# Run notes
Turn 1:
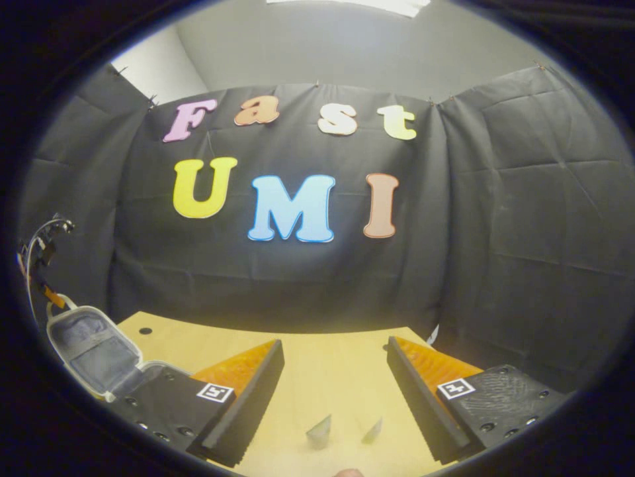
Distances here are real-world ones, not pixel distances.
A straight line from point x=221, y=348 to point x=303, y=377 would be 27.9 centimetres long.
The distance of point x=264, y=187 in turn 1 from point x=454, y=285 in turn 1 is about 94.7 centimetres.
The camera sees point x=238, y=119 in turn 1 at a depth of 85.2 centimetres.
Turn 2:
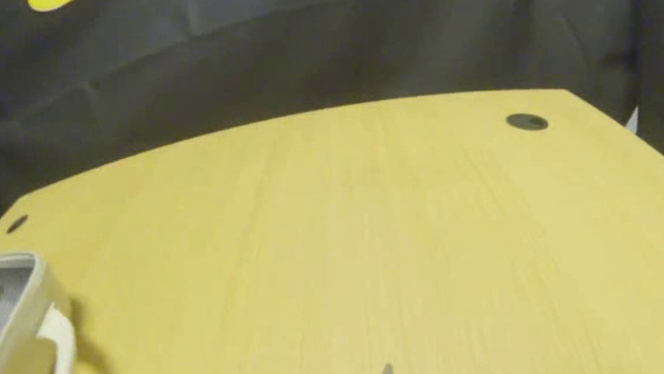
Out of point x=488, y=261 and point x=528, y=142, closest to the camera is point x=488, y=261.
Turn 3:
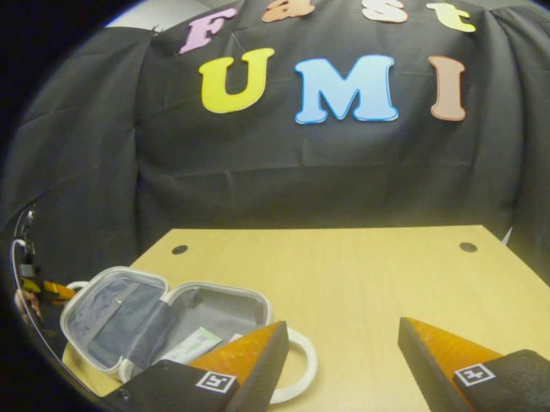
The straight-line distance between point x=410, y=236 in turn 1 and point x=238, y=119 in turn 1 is 104.7 centimetres.
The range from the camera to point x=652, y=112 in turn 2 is 51.6 centimetres.
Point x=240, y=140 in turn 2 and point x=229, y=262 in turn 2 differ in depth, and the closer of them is point x=229, y=262 in turn 2.
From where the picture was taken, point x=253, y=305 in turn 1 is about 81.6 centimetres away.
